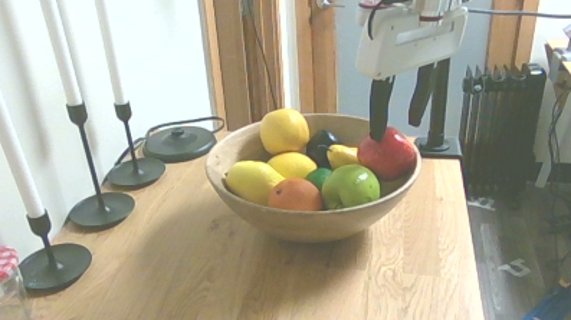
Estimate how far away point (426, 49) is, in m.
0.737
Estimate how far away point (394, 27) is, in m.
0.666
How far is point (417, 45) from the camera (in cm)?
71.8
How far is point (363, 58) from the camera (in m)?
0.684
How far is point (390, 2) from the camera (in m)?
0.662
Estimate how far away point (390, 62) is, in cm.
68.9
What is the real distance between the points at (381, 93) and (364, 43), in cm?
7.9
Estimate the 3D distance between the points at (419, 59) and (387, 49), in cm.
8.1
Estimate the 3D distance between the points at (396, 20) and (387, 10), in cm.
1.6
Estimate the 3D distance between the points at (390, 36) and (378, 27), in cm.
1.8
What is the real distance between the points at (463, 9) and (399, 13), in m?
0.129
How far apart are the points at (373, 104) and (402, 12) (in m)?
0.124
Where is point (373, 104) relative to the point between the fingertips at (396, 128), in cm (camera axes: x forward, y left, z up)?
-5.3, 4.2, 2.7
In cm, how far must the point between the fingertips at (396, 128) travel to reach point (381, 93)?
8.8
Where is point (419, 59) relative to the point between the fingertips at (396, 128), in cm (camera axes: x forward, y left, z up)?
-6.7, -1.5, 8.3
